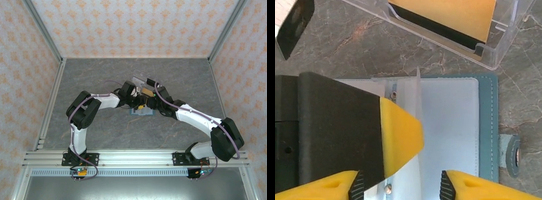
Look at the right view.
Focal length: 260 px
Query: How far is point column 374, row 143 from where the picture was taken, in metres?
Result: Roughly 0.113m
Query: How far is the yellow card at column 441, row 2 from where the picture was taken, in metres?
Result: Roughly 0.172m
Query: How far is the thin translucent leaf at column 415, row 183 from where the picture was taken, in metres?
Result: Roughly 0.168m
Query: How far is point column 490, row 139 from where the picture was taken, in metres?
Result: Roughly 0.181m
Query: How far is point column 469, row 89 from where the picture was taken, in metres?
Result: Roughly 0.190m
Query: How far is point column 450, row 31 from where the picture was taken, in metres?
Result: Roughly 0.185m
